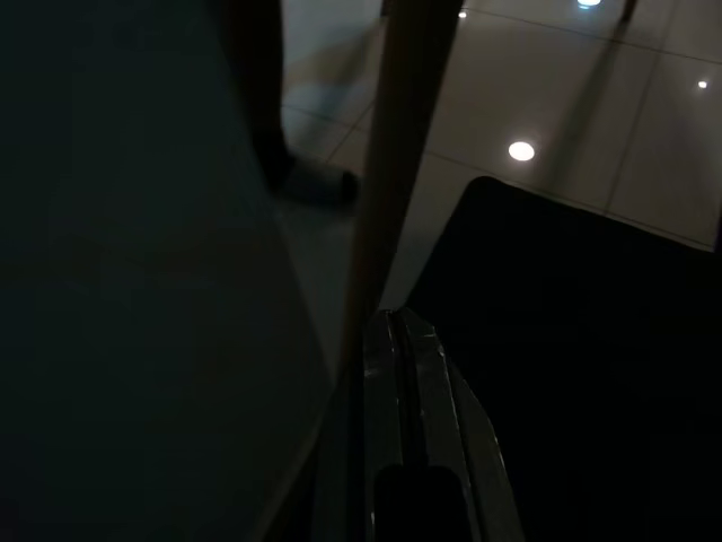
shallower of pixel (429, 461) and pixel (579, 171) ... pixel (429, 461)
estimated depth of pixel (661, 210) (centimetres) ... 88.0
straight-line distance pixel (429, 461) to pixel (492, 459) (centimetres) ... 1.0
